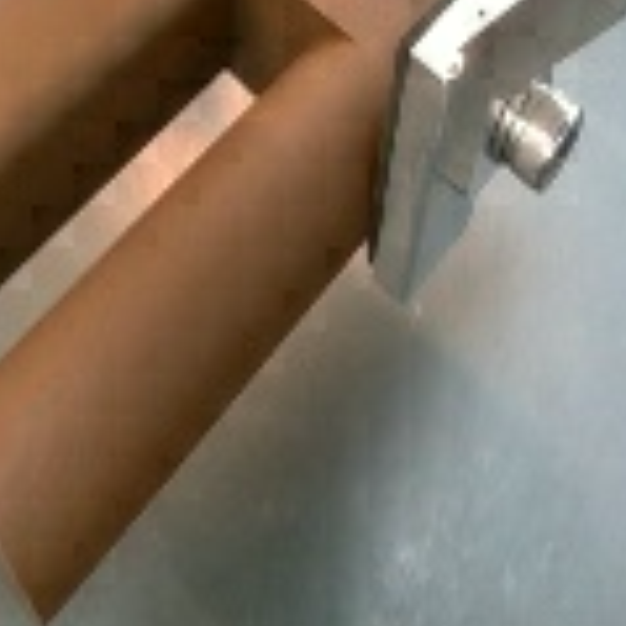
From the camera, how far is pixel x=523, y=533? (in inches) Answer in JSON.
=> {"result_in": 7.3}
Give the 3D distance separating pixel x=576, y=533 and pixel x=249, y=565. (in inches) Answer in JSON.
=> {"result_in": 2.8}
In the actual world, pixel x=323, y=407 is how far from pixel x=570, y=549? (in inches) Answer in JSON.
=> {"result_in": 2.3}
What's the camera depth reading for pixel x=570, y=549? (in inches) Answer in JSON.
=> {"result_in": 7.2}
